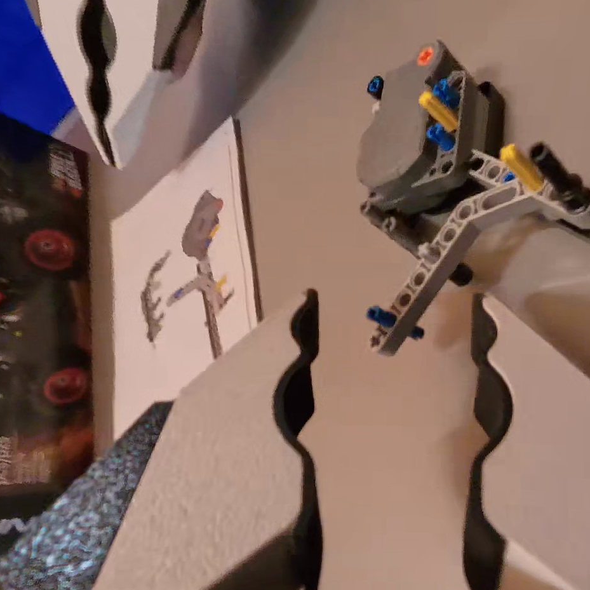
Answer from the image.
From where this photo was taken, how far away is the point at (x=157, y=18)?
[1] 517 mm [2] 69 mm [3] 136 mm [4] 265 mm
4
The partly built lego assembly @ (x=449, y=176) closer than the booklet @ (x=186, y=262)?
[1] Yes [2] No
1
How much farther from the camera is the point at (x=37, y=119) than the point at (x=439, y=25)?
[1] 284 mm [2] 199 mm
1
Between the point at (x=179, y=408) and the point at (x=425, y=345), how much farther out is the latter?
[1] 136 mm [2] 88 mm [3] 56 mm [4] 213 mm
2
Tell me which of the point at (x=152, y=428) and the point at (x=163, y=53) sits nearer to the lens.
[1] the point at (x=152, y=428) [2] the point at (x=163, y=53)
1
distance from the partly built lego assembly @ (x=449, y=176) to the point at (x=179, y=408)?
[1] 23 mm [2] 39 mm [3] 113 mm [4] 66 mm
3
